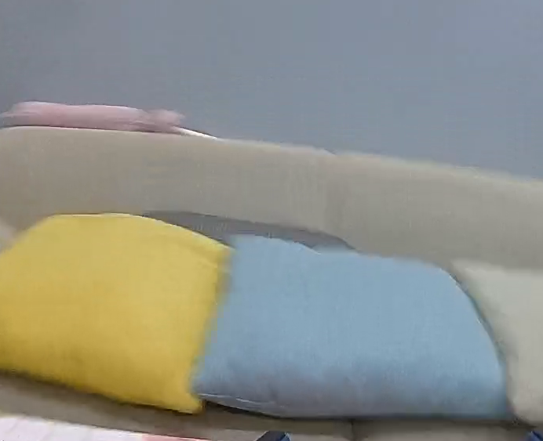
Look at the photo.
Operator: The spot at pixel (x=351, y=197) is less than 1 m from camera, true? (yes/no)
Robot: no
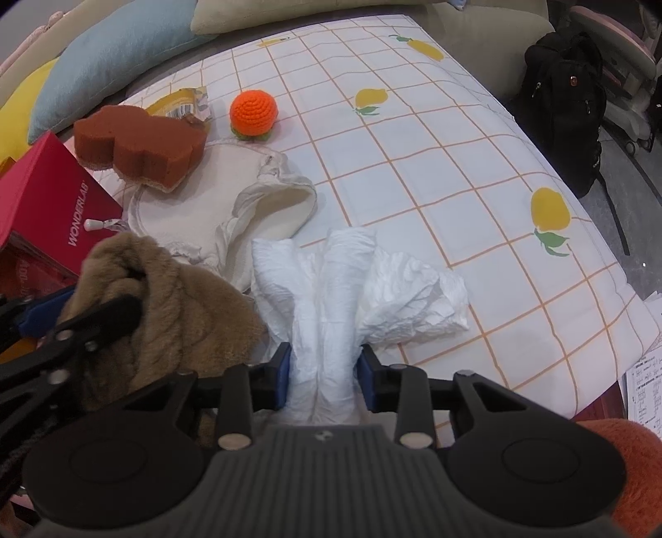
Operator: The spot at pixel (x=271, y=394) is less than 0.05 m from camera, true? (yes/no)
Robot: no
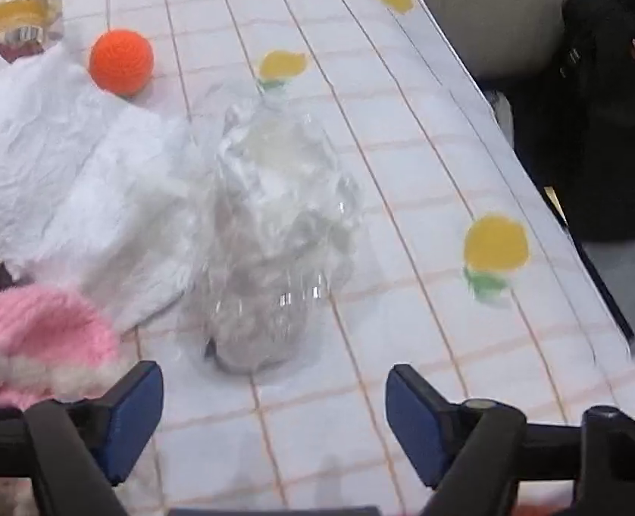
Operator: The spot at pixel (x=66, y=438) is less than 0.04 m from camera, true? (yes/no)
Robot: no
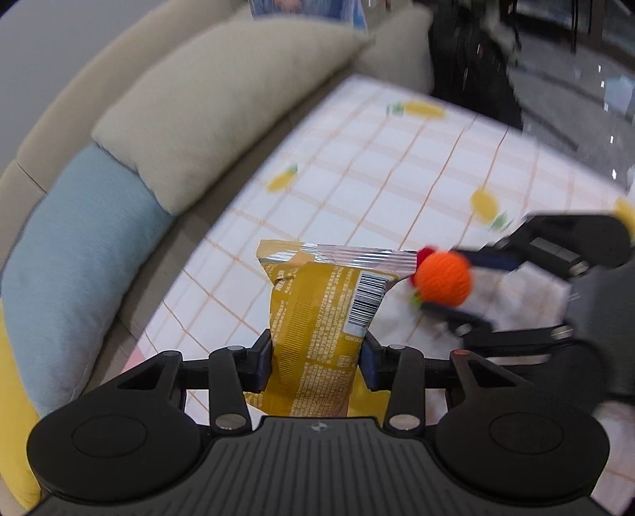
Operator: The spot at pixel (x=532, y=205) is less than 0.1 m from camera, true? (yes/no)
Robot: no
